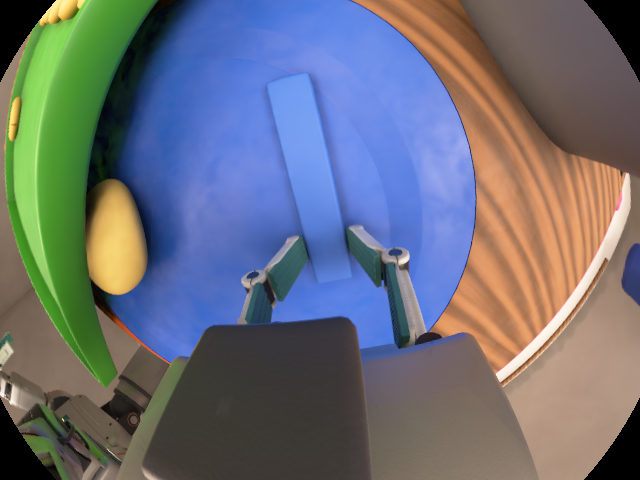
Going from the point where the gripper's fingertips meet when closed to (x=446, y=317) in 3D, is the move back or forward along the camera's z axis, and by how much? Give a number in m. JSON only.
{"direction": "forward", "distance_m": 0.057}

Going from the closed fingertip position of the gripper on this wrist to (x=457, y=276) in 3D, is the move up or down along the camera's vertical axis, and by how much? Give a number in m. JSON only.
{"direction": "down", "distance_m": 0.027}

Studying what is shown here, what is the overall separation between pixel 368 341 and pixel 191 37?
14.20 inches

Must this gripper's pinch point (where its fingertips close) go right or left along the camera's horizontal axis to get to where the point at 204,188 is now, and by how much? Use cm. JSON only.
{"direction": "left", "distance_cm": 10.8}

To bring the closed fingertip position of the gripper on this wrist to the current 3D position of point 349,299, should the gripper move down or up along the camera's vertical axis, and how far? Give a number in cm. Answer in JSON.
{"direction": "down", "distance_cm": 5.1}

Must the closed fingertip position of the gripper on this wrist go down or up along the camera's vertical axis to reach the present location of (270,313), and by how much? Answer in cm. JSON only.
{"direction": "down", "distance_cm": 3.7}

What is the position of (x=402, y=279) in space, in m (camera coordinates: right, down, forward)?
(0.044, 0.021, 0.108)

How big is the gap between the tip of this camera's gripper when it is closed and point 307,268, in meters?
0.04

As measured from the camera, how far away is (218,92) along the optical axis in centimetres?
13.4

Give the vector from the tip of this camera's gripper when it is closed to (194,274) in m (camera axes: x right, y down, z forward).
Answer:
(-0.144, 0.029, 0.035)

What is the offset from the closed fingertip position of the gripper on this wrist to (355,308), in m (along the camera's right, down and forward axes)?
(0.032, 0.063, 0.044)

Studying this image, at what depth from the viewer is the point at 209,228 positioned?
18.4 cm

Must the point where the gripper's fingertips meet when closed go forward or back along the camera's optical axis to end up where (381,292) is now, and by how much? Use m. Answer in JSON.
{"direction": "forward", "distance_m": 0.032}

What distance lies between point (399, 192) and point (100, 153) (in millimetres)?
337

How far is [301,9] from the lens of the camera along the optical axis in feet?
0.31

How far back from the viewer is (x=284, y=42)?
0.367 ft

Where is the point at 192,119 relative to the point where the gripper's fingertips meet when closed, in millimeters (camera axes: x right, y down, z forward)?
(-116, -114, -29)

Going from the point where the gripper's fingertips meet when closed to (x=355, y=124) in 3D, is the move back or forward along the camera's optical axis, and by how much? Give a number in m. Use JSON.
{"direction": "back", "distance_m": 0.028}

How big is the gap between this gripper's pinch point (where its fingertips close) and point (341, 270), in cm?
2.8

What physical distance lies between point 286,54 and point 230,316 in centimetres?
27.0
